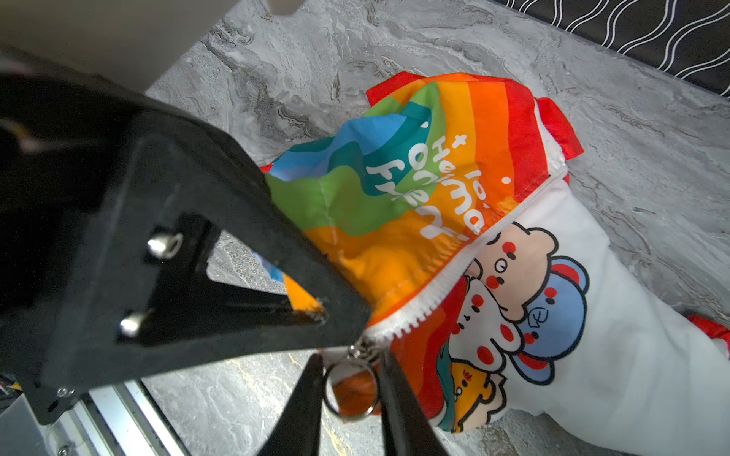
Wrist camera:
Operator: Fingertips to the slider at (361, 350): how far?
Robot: 0.3 inches.
